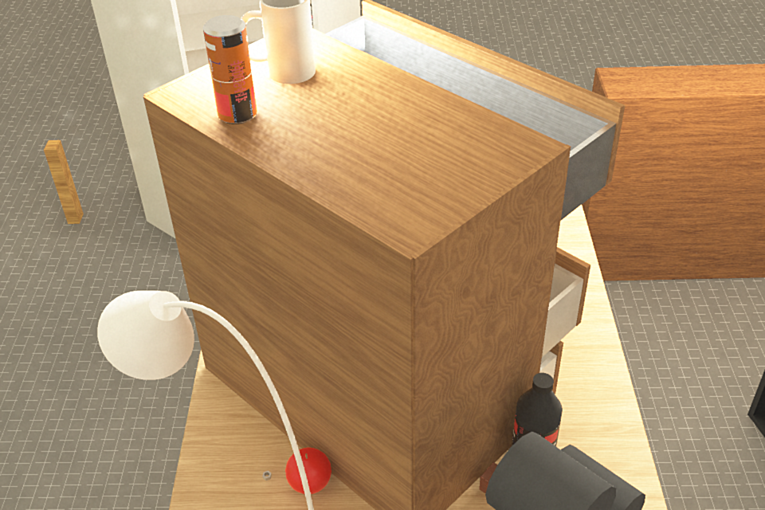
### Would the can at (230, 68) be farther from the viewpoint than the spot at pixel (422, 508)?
no

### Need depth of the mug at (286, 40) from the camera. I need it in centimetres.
about 122 cm

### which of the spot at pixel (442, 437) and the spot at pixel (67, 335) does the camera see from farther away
the spot at pixel (67, 335)

